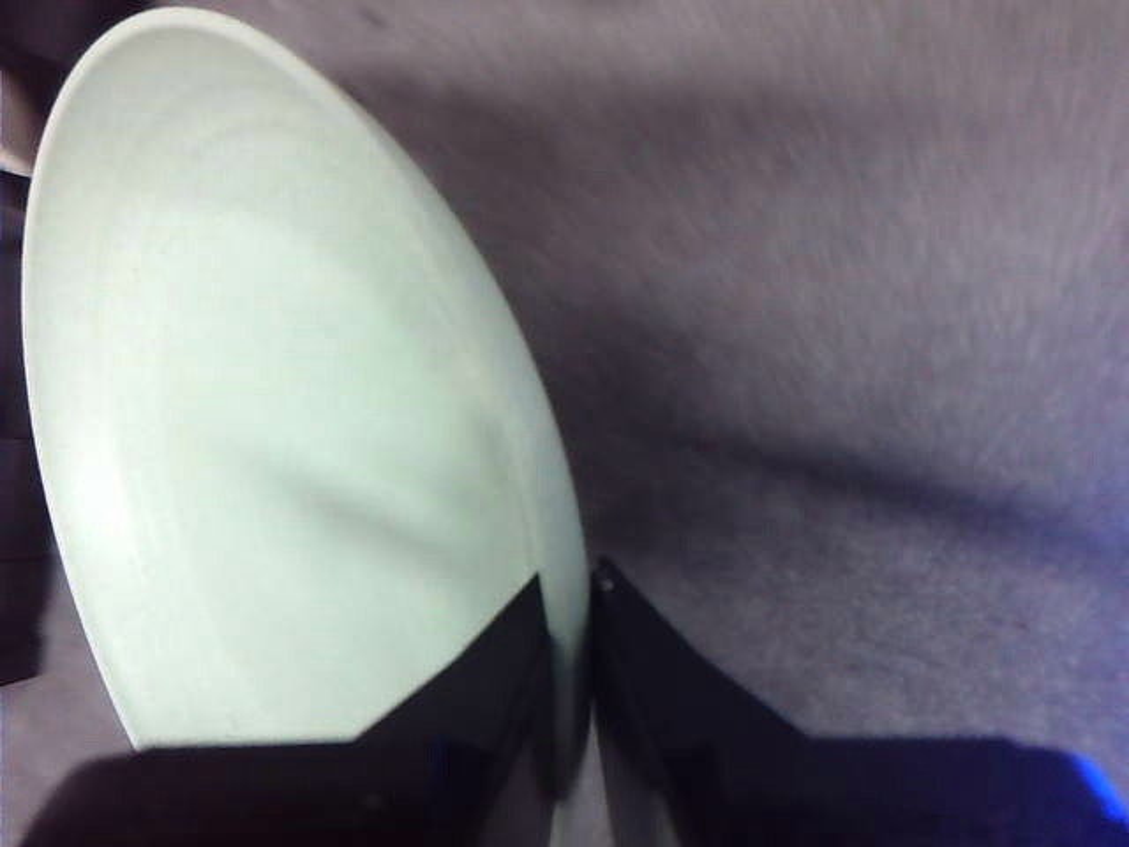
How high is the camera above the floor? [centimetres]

about 19.2 cm

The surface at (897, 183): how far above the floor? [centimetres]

about 0.0 cm

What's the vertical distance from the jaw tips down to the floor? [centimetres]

about 7.5 cm

